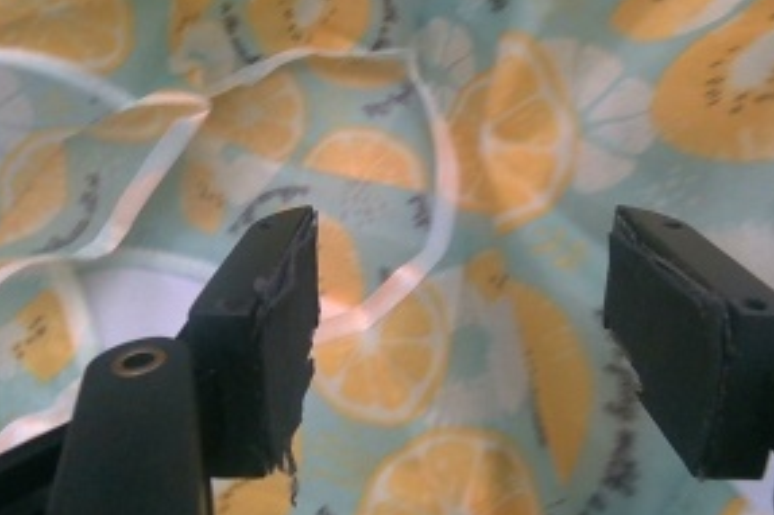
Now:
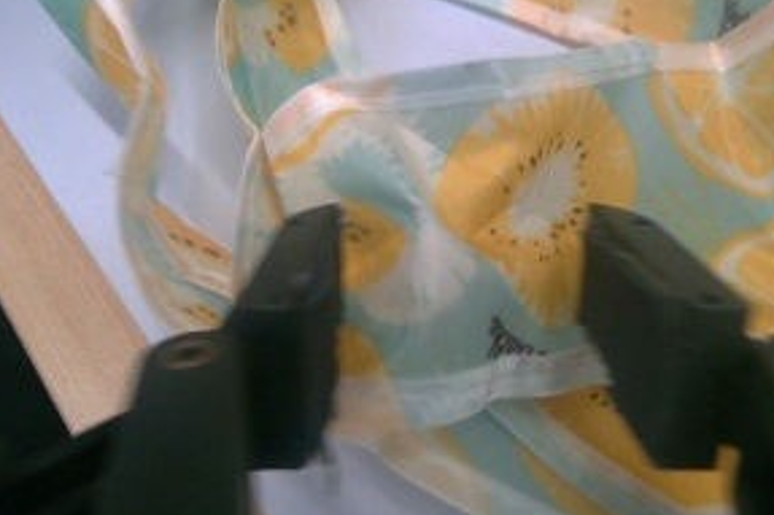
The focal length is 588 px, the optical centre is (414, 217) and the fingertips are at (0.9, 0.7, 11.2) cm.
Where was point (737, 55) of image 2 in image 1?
[373, 317]
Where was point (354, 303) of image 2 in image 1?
out of view
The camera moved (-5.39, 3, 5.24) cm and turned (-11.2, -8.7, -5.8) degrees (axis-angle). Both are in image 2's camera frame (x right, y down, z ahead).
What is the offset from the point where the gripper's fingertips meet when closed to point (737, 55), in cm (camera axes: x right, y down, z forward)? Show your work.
Same point in image 1: (373, 317)
Lens distortion: small
Without the rotation = (373, 317) rotated by (11.2, 8.7, 5.8) degrees = (459, 201)
Shift in x = 459 − 737 = -278 px
Pixels from centre = 459 − 414 = 45 px
Depth = (focal length × move right − pixels from centre × move ahead) / shift = (588 × (-5.39) − 45 × 5.24) / (-278) = (-3169.32 − 235.8) / (-278) = -3405.12 / (-278) = 12.2 cm
Right of the camera = (x − centre x) × depth / focal length = (737 − 414) × 12.2 / 588 = 6.7 cm
Down from the camera = (y − centre y) × depth / focal length = (55 − 217) × 12.2 / 588 = -3.4 cm
Offset = (right, down, depth) − fingertips = (6.7, -3.4, 12.2) − (0.9, 0.7, 11.2) = (5.8, -4.1, 1.0) cm
Would the fingertips close on that exact spot? no
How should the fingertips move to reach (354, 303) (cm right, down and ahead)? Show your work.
Same point in image 1: out of view, so can't triangulate
Depth by eye ≈ 10.1 cm
Right of the camera = (x − centre x) × depth / focal length = (354 − 414) × 10.1 / 588 = -1.0 cm
Down from the camera = (y − centre y) × depth / focal length = (303 − 217) × 10.1 / 588 = 1.5 cm
Offset = (right, down, depth) − fingertips = (-1.0, 1.5, 10.1) − (0.9, 0.7, 11.2) = (-1.9, 0.8, -1.1) cm
Would the fingertips close on that exact spot? yes
